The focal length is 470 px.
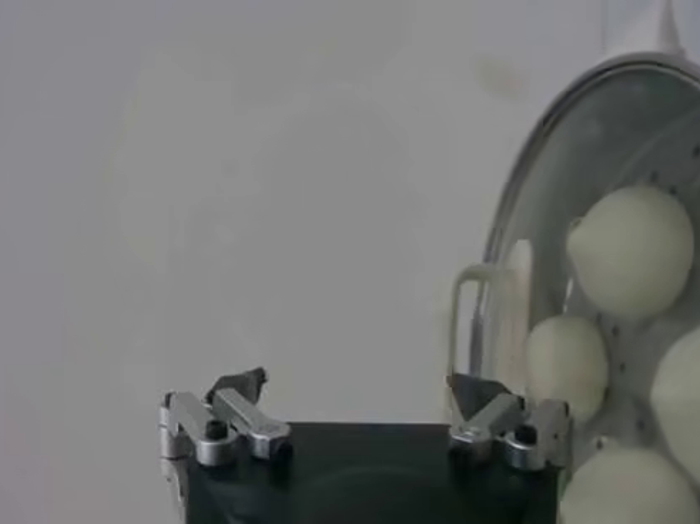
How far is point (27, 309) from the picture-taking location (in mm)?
581

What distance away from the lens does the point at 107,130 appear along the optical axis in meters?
0.598

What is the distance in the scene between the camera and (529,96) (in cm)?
62.1

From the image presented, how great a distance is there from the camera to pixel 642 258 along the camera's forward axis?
0.267 meters

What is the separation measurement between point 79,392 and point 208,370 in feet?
0.546

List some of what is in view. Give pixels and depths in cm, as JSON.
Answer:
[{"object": "cover", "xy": [552, 214], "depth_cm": 34.1}]

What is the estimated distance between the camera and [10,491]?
1.858 feet

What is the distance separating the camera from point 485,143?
613 mm

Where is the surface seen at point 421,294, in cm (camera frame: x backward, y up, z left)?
(-59.5, -4.1, -9.0)

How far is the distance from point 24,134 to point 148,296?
0.264 meters

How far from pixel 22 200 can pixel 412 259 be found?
50.5 cm

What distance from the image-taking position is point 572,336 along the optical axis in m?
0.326

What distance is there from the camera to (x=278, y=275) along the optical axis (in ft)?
1.951

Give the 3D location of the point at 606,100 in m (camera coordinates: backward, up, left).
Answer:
(-0.266, 0.091, -0.145)

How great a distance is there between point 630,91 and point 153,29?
584mm
